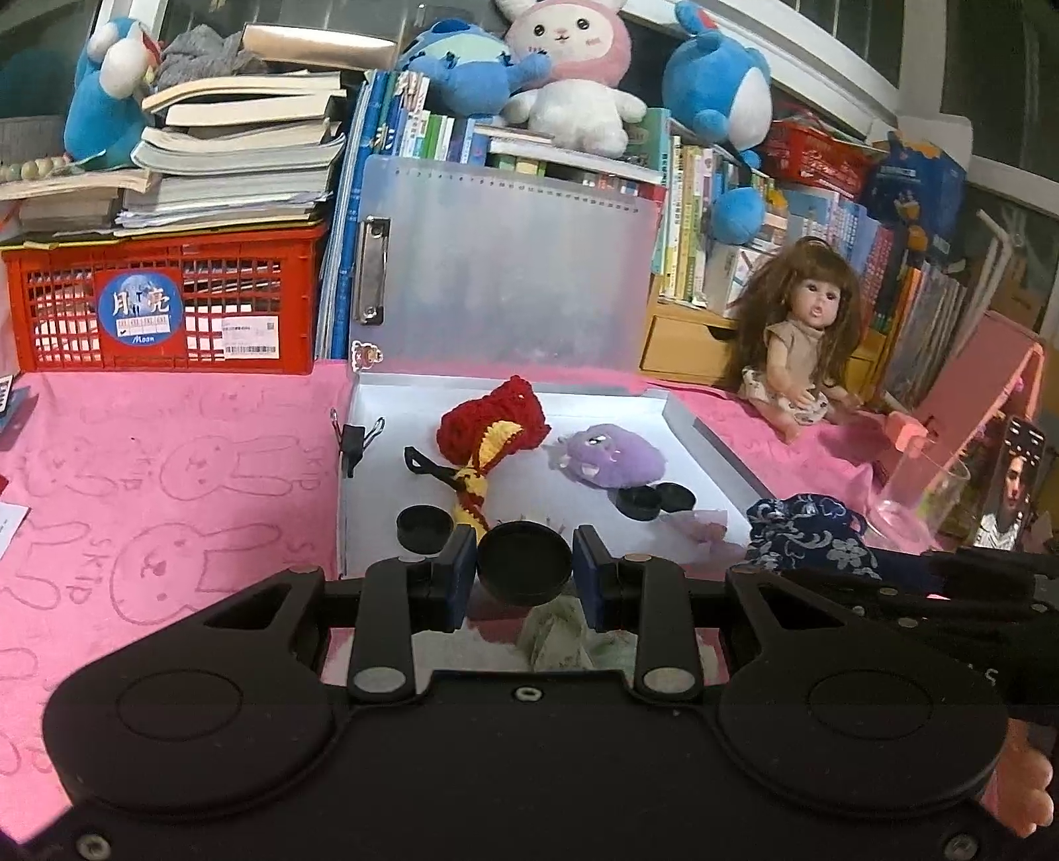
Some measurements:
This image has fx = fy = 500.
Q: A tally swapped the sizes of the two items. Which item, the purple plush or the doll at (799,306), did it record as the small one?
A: the doll
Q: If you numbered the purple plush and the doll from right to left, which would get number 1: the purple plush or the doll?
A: the doll
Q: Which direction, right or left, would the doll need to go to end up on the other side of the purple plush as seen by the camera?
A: left
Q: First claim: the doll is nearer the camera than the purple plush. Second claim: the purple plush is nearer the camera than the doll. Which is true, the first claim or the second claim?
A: the second claim
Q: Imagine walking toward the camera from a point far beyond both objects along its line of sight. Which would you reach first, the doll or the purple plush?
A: the doll
